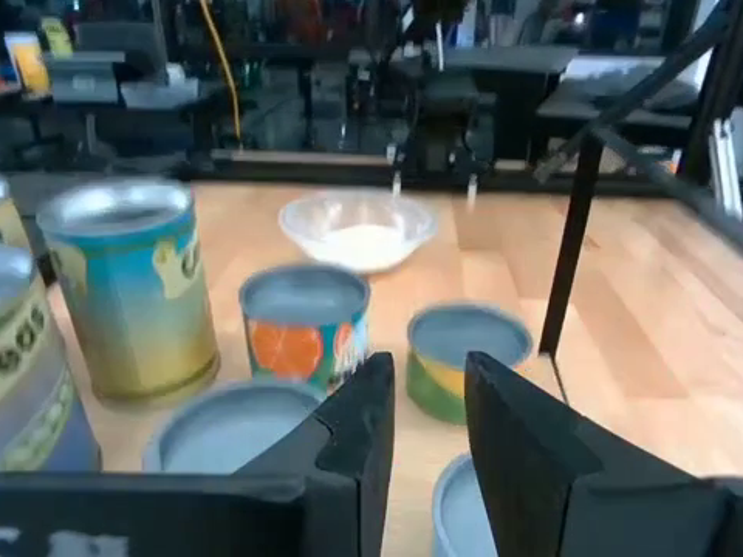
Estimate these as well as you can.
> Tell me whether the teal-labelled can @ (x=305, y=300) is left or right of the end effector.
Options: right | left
left
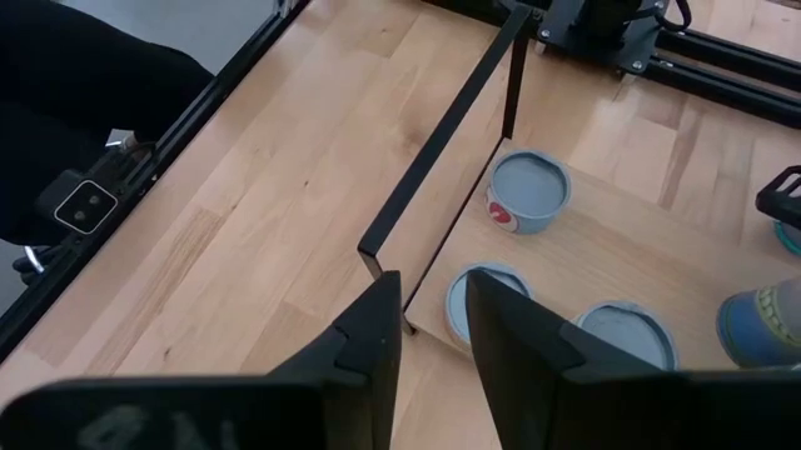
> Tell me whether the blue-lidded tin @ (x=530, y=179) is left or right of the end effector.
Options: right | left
right
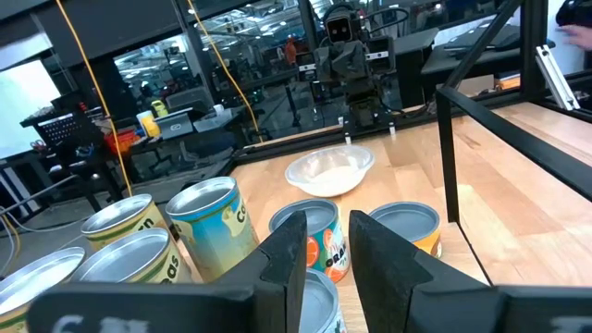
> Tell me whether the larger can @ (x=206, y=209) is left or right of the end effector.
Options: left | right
left
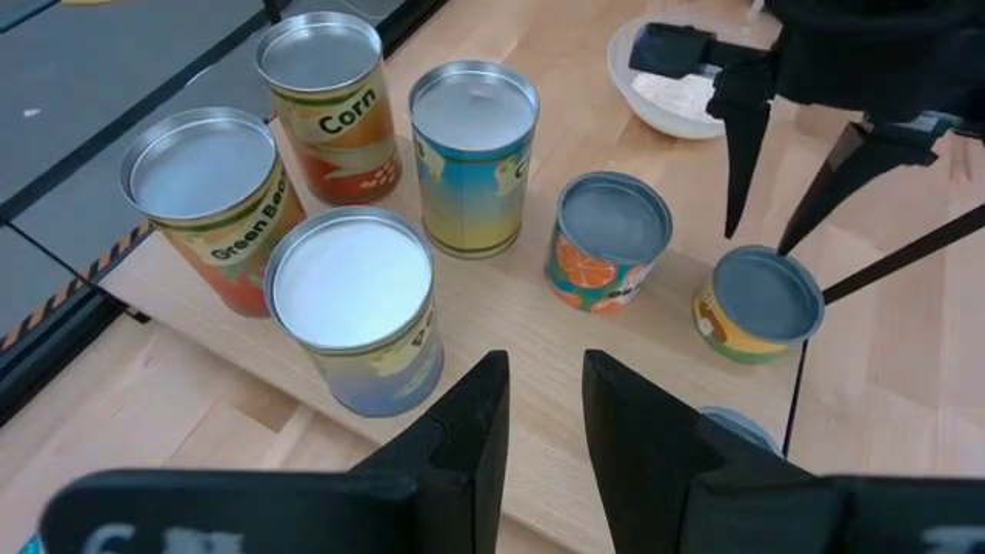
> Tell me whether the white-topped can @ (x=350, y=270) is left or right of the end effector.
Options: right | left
left
